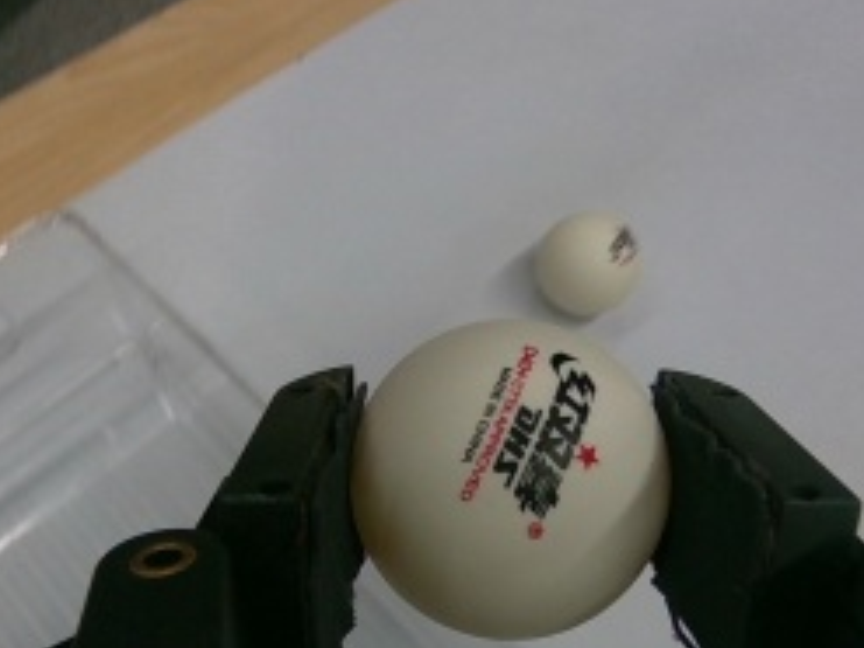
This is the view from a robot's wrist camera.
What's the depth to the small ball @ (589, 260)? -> 0.279m.
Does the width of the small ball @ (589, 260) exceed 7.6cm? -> No.
